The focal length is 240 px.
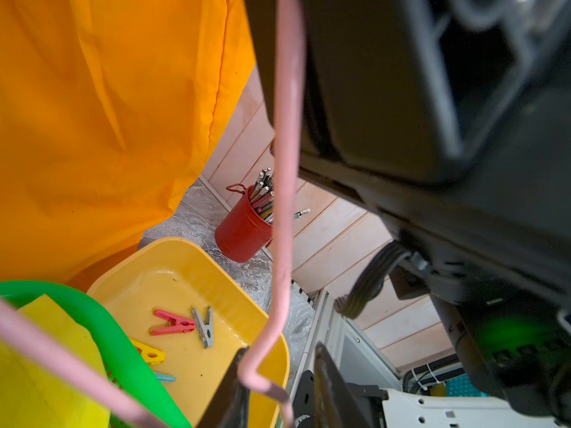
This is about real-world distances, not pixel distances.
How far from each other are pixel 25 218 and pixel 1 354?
177 mm

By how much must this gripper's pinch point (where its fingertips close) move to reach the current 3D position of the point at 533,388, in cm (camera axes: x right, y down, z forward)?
(12.5, 2.9, 2.5)

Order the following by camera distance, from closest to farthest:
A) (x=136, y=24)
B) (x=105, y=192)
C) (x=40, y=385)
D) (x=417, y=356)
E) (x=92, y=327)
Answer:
(x=40, y=385) → (x=92, y=327) → (x=136, y=24) → (x=105, y=192) → (x=417, y=356)

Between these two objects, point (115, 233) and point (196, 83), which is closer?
point (196, 83)

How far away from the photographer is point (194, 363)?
12.20 inches

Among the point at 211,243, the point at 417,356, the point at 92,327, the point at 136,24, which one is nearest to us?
the point at 92,327

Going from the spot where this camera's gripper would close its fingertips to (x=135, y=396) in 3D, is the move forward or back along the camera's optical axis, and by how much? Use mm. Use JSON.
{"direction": "forward", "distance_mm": 90}

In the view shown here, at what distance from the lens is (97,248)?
0.271 m

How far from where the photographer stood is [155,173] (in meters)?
0.272

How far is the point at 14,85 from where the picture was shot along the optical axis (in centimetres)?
24.0

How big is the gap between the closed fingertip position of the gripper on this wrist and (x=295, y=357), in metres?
0.387

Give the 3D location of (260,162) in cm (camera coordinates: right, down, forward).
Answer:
(-6.0, -11.0, 55.9)

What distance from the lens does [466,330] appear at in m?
0.135

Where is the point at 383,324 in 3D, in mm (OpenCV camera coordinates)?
(242, 258, 598)

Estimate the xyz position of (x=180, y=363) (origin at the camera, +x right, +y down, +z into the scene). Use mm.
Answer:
(-134, 179, 299)

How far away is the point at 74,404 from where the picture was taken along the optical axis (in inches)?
6.42

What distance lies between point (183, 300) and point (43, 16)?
32.5cm

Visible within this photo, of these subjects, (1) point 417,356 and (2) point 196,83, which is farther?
(1) point 417,356

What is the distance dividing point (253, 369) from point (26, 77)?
1.150 ft

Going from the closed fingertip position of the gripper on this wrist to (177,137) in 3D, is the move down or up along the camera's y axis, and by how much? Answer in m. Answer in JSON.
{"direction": "up", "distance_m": 0.127}

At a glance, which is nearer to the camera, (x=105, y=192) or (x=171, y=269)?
(x=105, y=192)

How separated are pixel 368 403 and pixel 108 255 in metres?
0.350

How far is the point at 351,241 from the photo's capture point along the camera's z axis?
1.829 ft

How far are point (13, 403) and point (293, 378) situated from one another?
0.353 metres

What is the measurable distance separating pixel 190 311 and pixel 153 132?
0.234 m

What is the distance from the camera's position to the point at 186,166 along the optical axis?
0.880 feet

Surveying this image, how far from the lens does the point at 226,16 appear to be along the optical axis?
0.708 ft
